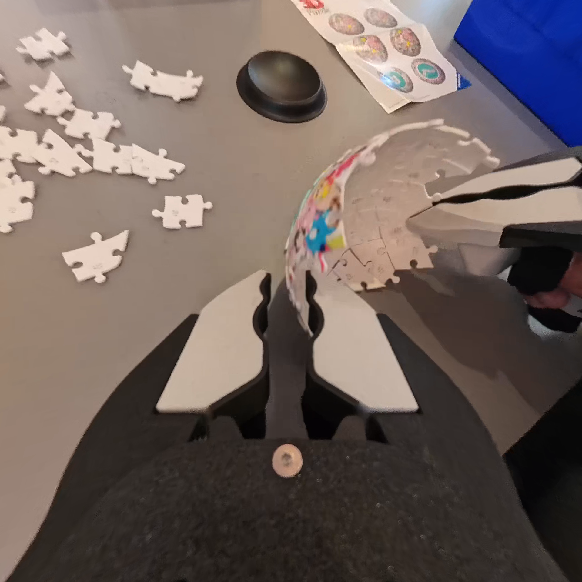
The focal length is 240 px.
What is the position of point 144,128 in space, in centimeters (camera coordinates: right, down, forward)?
(-12.1, -13.4, 20.3)

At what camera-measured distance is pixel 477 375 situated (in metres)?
0.186

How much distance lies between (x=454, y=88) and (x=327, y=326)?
0.386m

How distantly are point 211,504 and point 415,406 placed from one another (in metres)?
0.051

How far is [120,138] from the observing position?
0.642ft

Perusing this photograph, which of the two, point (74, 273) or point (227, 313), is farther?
point (74, 273)

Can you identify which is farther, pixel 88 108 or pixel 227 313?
pixel 88 108

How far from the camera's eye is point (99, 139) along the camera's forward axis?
7.39 inches

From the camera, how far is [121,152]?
19.0 cm

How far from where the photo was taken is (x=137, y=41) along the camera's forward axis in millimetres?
232

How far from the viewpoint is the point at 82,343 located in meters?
0.147

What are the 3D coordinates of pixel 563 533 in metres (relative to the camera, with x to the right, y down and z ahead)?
(0.170, 0.151, 0.152)

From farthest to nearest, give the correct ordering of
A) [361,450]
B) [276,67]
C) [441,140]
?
[276,67], [441,140], [361,450]

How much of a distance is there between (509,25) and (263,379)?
1.581ft

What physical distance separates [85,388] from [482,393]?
0.869 feet

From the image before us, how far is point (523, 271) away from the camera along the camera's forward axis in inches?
6.20

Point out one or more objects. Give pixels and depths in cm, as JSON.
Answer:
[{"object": "blue box", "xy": [529, 56], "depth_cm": 28.8}, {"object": "printed leaflet", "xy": [387, 53], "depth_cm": 29.6}, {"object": "half-built puzzle ball shell", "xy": [378, 201], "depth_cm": 16.2}, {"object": "black round stand", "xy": [281, 91], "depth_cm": 22.8}]

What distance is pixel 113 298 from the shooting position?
158mm
